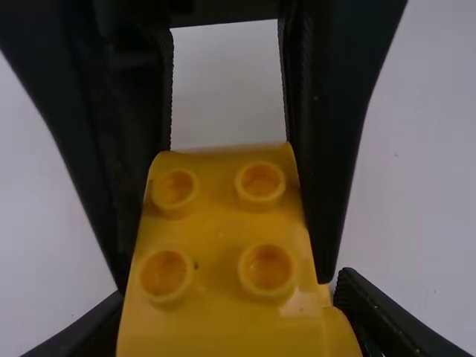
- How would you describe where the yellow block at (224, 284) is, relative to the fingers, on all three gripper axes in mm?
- left: 4 millimetres, then up: 36 millimetres, then back: 34 millimetres
